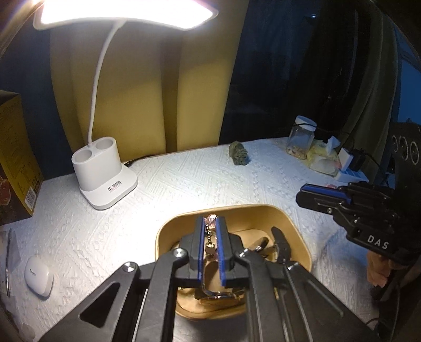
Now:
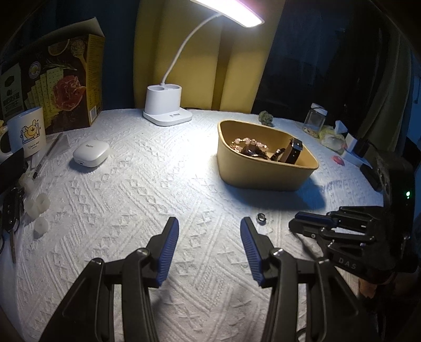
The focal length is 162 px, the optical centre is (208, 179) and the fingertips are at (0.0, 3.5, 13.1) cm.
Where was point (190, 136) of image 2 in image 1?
[133, 226]
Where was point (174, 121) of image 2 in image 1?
[113, 200]
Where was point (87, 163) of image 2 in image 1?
[40, 293]
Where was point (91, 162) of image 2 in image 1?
[42, 294]
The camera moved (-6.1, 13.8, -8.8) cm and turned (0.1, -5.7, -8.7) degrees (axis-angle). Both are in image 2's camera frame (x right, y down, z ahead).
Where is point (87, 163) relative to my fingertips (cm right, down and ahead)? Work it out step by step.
Same point in image 1: (40, 293)
Lens distortion: too large to triangulate
Depth by eye ~ 18.2 cm
Right of the camera ~ -17.1 cm
Down from the camera ~ -2.3 cm
From the fingertips = (right, down, depth) - fingertips = (-17.1, -2.3, 18.2) - (0.0, 3.5, 13.1) = (-17.1, -5.8, 5.1) cm
Between the fingers? no
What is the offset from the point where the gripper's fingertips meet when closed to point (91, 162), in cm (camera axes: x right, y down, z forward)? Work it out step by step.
Same point in image 1: (42, 294)
Lens distortion: too large to triangulate
Depth by eye ~ 18.3 cm
Right of the camera ~ -16.4 cm
Down from the camera ~ -2.3 cm
From the fingertips = (right, down, depth) - fingertips = (-16.4, -2.3, 18.3) - (0.0, 3.5, 13.1) = (-16.4, -5.8, 5.2) cm
Between the fingers? no
